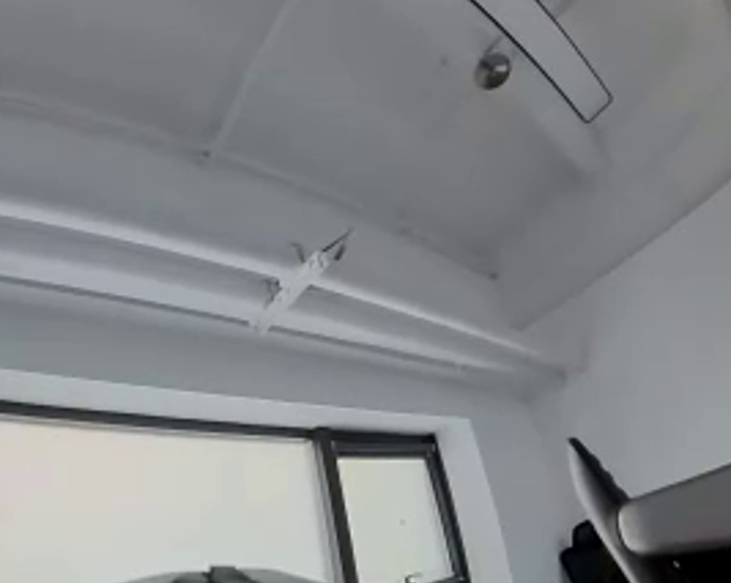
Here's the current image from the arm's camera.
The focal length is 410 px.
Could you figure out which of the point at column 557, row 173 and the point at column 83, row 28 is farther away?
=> The point at column 557, row 173.
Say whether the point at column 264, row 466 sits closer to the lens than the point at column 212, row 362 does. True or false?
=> False.
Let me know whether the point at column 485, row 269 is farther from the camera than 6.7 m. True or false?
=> False.
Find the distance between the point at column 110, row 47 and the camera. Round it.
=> Approx. 1.6 m.
